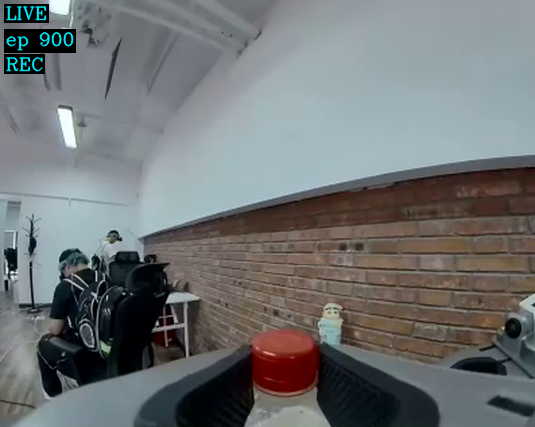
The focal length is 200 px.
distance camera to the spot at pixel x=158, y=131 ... 10.6 ft.
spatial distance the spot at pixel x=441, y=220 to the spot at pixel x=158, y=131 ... 12.8 ft.
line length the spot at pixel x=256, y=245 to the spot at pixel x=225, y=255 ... 1.2 ft.
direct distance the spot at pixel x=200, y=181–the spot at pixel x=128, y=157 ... 11.9 ft.
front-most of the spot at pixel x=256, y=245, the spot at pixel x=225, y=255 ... The spot at pixel x=256, y=245.
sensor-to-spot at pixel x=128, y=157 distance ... 13.4 ft.
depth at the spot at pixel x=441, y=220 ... 1.8 ft.
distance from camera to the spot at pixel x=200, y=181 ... 5.4 ft.
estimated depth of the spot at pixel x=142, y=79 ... 7.1 ft.
